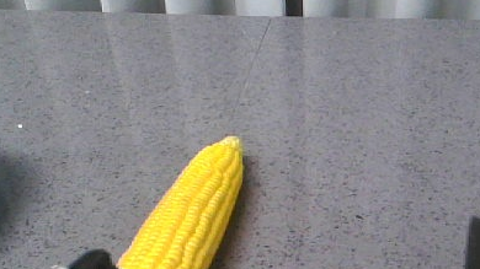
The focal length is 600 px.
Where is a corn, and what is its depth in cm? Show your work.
Pixel: (164, 265)
Endpoints: (149, 215), (215, 251)
Apparent size = √((215 - 149)² + (251 - 215)²) = 75 px
Physical size ≈ 4.7 cm
Depth = focal length · physical size / apparent size = 600 · 4.7 / 75 = 37.6 cm
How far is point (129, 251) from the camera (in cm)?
35.8
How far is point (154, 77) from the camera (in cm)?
63.2
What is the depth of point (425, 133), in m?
0.526
